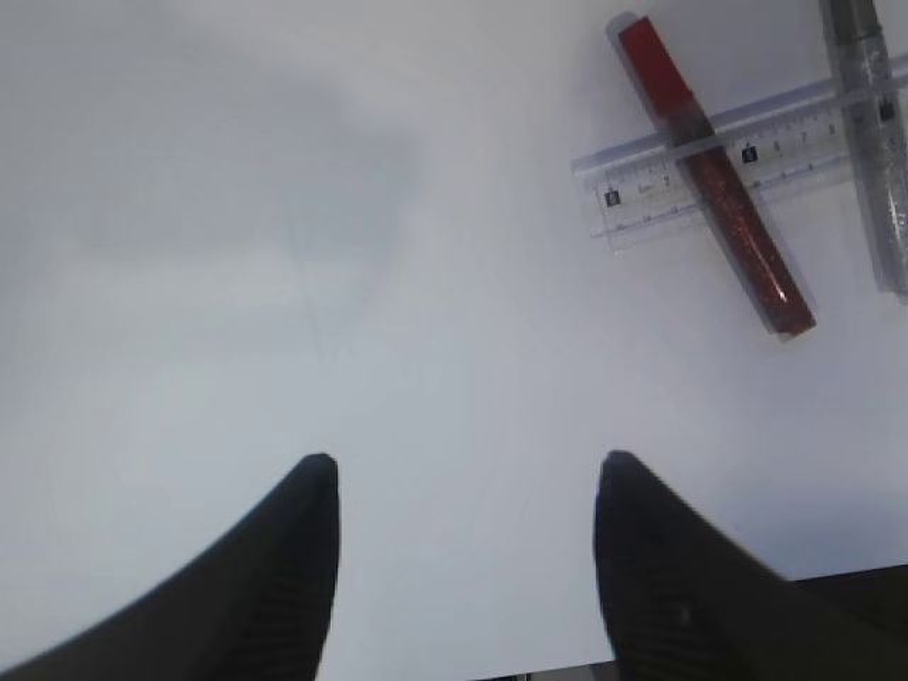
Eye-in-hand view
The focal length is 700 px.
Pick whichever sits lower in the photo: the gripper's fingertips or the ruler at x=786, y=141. The gripper's fingertips.
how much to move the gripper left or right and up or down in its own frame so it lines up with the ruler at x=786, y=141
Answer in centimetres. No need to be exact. 11 cm to the right; 4 cm up.
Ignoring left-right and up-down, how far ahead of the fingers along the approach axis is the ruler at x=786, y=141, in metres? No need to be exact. Around 0.16 m.
